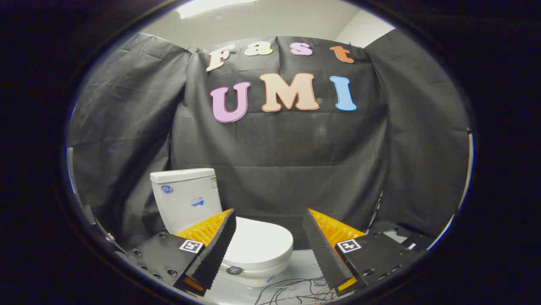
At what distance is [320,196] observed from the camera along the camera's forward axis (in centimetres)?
81.7

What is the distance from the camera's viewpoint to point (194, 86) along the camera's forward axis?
81.1 cm

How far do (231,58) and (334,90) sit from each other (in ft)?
2.646

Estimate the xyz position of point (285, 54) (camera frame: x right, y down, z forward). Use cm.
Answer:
(8.9, -87.1, 73.4)

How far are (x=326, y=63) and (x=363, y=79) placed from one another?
1.033ft

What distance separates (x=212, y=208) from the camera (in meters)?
0.644

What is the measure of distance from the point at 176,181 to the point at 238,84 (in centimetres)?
74.8

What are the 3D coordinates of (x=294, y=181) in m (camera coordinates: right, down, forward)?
(0.127, 0.162, 0.822)

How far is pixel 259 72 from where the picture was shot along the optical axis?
744mm

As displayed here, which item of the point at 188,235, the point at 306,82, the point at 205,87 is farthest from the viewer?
the point at 205,87

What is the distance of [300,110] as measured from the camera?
2.504ft

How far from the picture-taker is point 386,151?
2.564 ft

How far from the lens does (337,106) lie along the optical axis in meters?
0.748

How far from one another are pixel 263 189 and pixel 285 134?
0.404 m

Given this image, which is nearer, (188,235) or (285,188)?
(188,235)

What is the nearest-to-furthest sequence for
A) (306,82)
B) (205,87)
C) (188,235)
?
(188,235)
(306,82)
(205,87)

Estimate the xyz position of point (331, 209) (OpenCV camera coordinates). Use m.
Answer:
(0.388, 0.389, 0.810)

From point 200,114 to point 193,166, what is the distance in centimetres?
41.5

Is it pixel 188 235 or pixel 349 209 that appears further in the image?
pixel 349 209

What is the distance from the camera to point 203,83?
2.669ft

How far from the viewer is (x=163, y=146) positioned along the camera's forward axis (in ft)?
2.491

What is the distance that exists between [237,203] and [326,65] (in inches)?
50.65

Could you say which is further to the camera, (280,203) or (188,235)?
(280,203)
